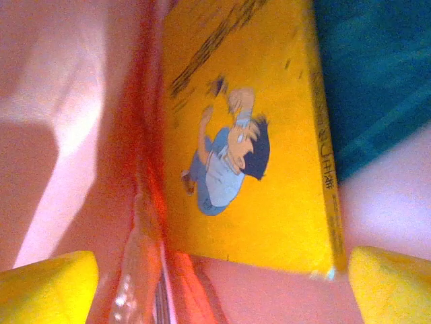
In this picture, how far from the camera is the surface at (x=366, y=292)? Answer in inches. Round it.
Approximately 3 in.
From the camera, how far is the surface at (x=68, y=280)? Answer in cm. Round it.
I'd estimate 8 cm.
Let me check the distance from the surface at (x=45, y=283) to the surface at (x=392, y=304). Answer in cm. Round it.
approx 9 cm
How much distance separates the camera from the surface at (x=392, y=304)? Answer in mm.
Its depth is about 72 mm.
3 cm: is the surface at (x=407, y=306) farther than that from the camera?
Yes.
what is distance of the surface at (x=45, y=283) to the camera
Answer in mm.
It's 69 mm away.
